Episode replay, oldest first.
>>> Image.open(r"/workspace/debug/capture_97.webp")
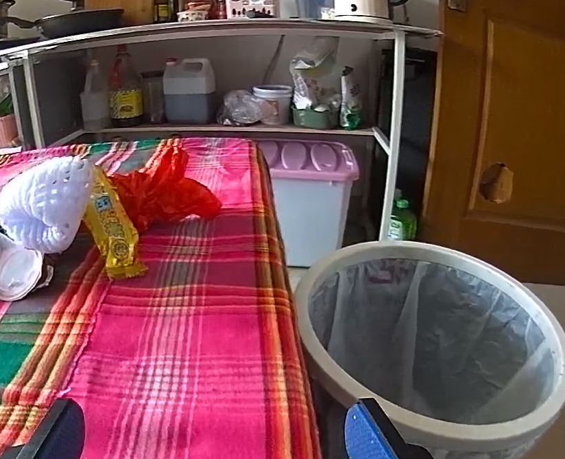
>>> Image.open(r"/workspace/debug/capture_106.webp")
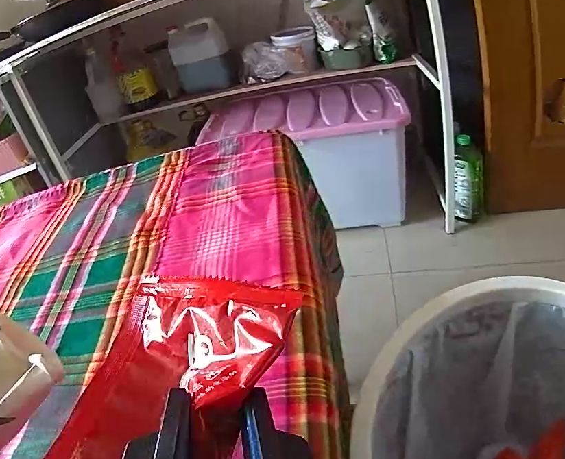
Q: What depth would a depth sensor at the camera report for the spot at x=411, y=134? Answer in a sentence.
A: From the viewpoint of this photo, the spot at x=411, y=134 is 1.334 m away.
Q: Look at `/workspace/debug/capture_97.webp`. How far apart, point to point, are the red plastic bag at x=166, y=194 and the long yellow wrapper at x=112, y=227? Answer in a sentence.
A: From the red plastic bag at x=166, y=194 to the long yellow wrapper at x=112, y=227 it is 0.073 m.
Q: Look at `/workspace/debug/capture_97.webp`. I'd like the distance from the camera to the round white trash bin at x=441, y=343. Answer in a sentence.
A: The camera sees the round white trash bin at x=441, y=343 at a depth of 0.430 m.
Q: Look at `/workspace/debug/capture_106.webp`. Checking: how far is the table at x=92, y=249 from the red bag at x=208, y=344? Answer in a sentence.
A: distance from the table at x=92, y=249 to the red bag at x=208, y=344 is roughly 0.280 m
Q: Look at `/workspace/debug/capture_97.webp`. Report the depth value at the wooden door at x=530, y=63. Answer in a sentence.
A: Relative to the camera, the wooden door at x=530, y=63 sits at a depth of 0.992 m.
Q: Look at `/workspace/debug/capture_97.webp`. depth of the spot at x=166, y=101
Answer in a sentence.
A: The spot at x=166, y=101 sits 1.310 m from the camera.
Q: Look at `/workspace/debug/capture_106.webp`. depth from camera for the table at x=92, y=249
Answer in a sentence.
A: The depth of the table at x=92, y=249 is 0.361 m.
